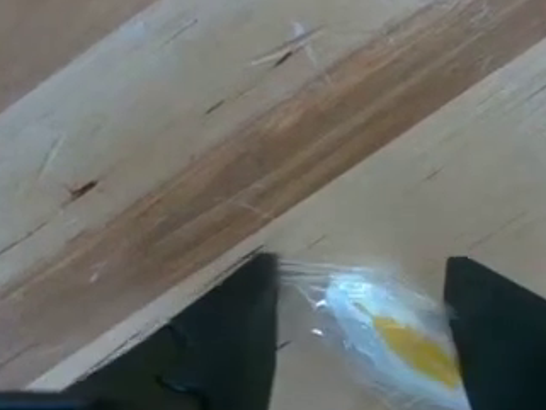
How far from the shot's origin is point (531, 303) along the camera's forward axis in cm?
7.9

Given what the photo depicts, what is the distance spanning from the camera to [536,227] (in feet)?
0.366

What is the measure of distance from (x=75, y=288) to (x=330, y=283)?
0.049 meters

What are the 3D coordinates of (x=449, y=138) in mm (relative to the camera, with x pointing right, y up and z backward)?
(34, 13, -104)

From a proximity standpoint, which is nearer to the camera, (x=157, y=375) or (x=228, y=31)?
(x=157, y=375)

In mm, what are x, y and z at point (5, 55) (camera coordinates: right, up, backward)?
(-44, 25, -92)

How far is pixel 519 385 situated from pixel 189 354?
0.043 metres

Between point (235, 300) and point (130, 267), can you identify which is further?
point (130, 267)

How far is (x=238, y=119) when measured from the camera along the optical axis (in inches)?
3.89

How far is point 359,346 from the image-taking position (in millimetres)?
117

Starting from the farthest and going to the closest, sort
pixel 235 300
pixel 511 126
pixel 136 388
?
1. pixel 511 126
2. pixel 235 300
3. pixel 136 388

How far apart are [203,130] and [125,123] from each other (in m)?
0.013

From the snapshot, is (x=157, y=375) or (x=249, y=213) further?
(x=249, y=213)

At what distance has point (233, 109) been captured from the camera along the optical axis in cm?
9.8

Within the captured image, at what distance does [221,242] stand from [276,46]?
0.124ft

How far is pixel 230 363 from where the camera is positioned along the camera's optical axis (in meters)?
0.069

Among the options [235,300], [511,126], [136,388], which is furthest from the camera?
[511,126]

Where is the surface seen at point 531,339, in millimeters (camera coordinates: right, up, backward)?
(33, -17, -69)

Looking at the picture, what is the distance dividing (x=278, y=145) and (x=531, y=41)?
5.1 centimetres

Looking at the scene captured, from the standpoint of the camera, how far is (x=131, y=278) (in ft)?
0.351

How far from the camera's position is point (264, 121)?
99 millimetres

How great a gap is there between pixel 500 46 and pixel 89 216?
0.269ft

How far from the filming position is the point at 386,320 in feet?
0.379
